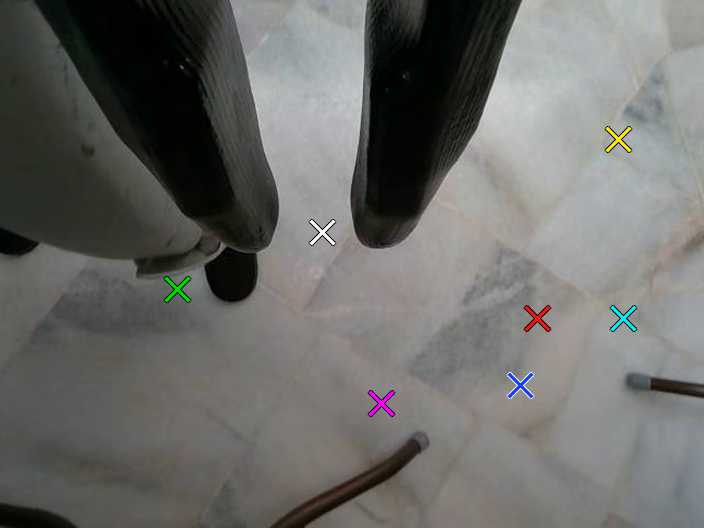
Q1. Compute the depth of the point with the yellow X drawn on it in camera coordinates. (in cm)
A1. 78.7 centimeters

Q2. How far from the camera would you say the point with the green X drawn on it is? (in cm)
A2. 64.9 centimeters

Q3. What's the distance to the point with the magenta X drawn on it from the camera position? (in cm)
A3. 69.2 centimeters

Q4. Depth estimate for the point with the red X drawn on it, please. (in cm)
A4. 74.3 centimeters

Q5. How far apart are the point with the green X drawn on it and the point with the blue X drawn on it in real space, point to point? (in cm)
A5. 55.5 centimeters

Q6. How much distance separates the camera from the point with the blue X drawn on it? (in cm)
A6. 73.5 centimeters

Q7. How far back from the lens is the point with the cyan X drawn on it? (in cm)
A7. 77.8 centimeters

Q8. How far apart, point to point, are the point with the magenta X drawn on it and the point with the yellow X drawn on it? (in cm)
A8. 61.1 centimeters

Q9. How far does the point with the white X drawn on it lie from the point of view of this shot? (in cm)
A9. 68.3 centimeters

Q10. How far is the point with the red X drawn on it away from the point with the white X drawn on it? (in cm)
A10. 38.0 centimeters

